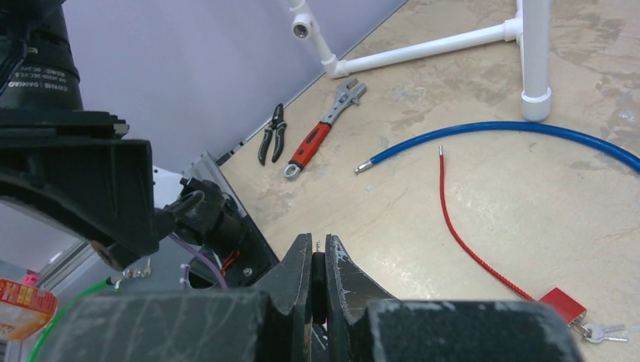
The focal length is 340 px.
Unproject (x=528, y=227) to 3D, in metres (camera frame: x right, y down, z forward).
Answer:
(0.247, 0.055, 0.388)

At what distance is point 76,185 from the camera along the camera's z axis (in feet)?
0.675

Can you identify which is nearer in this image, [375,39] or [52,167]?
[52,167]

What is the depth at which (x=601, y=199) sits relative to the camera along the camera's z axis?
1.208 feet

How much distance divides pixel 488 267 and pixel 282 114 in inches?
20.83

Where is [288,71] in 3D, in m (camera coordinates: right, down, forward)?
(-0.075, -0.262, 0.806)

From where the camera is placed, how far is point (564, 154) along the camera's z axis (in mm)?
417

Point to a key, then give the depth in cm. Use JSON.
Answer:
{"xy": [319, 276], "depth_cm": 9.4}

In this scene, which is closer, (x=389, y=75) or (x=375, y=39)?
(x=389, y=75)

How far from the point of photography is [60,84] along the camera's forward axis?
0.727ft

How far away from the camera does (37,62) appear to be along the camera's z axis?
21.3 cm

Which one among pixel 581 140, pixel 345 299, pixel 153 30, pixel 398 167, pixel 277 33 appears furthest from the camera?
pixel 277 33

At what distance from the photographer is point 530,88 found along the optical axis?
1.371 ft

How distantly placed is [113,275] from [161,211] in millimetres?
548

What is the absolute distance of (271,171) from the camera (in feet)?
2.175

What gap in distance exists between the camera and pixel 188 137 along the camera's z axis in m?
0.760

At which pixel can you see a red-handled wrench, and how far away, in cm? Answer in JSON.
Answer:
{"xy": [319, 132], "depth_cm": 64.1}

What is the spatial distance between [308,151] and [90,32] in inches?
16.84

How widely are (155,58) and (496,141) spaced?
62.3cm
